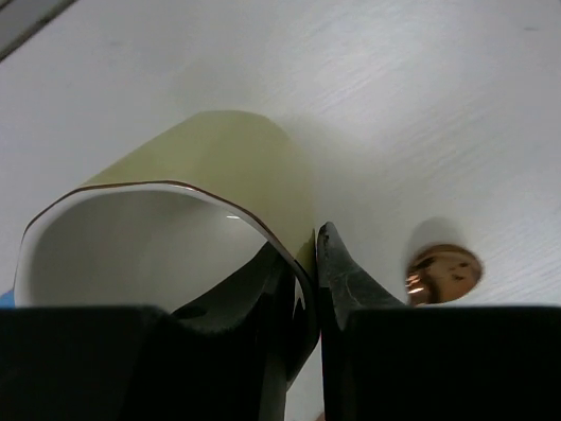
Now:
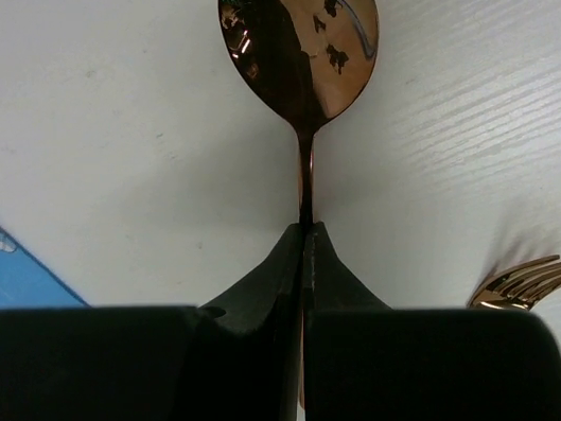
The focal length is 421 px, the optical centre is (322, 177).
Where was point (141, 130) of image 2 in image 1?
hidden
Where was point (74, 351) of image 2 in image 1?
on the gripper
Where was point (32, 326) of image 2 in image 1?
on the gripper
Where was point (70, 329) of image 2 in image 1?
on the gripper
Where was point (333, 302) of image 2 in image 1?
on the gripper
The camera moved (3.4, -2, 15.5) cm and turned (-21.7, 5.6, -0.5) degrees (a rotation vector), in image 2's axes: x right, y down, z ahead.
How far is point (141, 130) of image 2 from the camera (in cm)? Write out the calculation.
In image 1: hidden, so can't triangulate
Depth ≈ 14.0 cm
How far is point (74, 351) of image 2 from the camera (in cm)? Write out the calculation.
In image 1: it moves with the camera, so can't triangulate
Depth ≈ 3.1 cm
